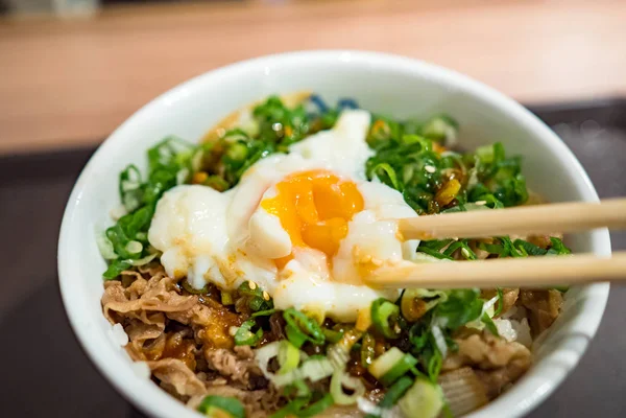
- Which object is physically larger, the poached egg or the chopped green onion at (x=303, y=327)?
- The poached egg.
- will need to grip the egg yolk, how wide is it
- 28 mm.
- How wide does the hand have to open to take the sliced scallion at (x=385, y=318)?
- 7 mm.
